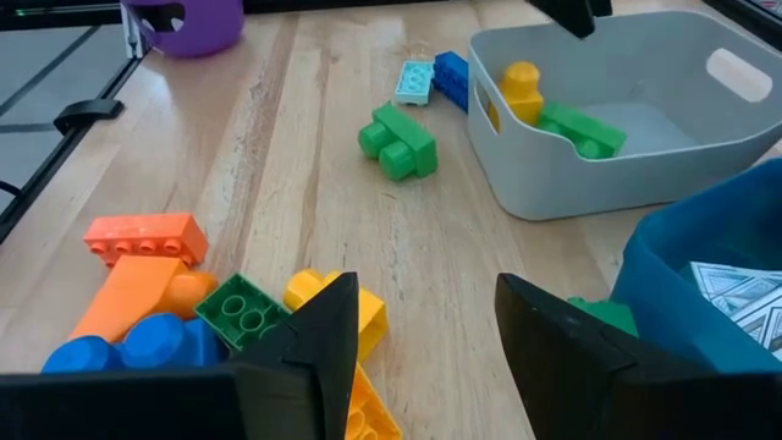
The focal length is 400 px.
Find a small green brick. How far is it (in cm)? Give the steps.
Location: (395, 141)
Edges: (374, 122), (428, 174)
Apparent span = sqrt((428 - 374)**2 + (174 - 122)**2) = 75 px
Physical span ~ 5.9 cm
Distance from the camera = focal length * physical span / apparent span = 400 * 5.9 / 75 = 31.5 cm
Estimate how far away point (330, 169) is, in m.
0.33
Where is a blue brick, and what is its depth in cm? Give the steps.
Location: (452, 69)
Edges: (450, 51), (450, 99)
Apparent span = 99 - 51 = 48 px
Physical span ~ 4.7 cm
Distance from the camera = focal length * physical span / apparent span = 400 * 4.7 / 48 = 39.2 cm
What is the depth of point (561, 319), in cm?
7.7
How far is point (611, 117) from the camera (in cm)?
35.2
